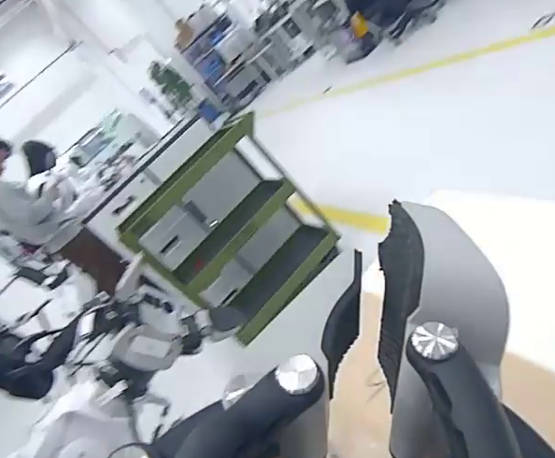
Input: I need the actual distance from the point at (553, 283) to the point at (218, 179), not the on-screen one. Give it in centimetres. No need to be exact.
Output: 178 centimetres
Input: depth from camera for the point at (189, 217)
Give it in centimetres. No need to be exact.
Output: 214 centimetres
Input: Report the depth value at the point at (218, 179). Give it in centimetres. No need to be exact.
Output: 210 centimetres
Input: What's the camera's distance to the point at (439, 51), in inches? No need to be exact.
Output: 132 inches
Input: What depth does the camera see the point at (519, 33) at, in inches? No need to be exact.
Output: 100 inches
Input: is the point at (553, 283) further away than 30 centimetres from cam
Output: Yes
